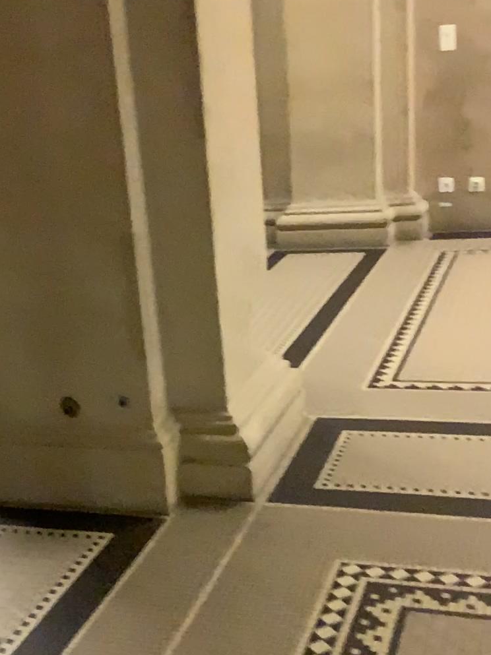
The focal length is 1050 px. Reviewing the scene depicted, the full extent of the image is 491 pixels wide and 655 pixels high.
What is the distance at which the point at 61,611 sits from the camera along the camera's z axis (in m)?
2.58

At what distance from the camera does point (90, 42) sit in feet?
9.25

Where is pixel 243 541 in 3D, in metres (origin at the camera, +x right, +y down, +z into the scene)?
(0.00, 0.59, 2.88)

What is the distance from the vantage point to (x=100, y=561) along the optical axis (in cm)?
282

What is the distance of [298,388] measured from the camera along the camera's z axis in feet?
12.2

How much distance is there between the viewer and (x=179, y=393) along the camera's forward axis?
3158 millimetres

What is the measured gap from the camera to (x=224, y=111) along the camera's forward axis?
10.2ft

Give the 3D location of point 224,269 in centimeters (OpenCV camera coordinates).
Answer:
(-6, -17, 316)

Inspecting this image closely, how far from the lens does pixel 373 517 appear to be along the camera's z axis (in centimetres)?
299

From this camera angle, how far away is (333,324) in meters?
4.84

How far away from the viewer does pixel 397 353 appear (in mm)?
4360

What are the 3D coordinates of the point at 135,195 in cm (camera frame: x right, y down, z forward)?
(-31, -37, 299)

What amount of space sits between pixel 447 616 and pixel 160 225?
1.36 m
